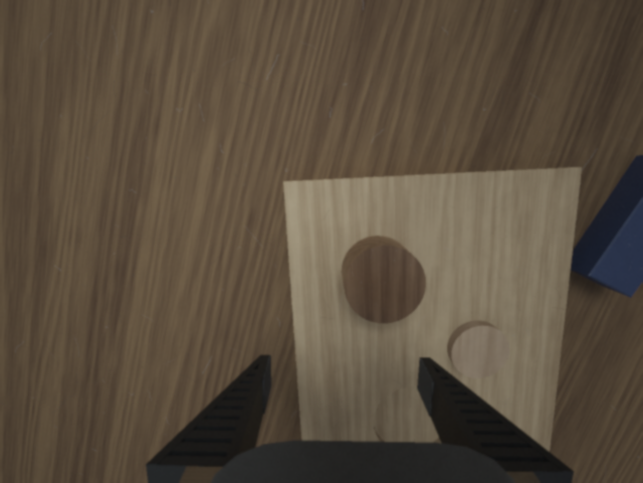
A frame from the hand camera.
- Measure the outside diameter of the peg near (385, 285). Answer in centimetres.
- about 4.1 centimetres
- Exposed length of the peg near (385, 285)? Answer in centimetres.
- about 2.6 centimetres
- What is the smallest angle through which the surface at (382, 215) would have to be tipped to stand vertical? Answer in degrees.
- about 90°
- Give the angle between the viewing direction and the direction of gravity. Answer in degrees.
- about 12°
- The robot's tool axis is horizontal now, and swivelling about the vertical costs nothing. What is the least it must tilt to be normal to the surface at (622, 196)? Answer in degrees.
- about 0°
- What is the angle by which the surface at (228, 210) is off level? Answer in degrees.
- about 0°
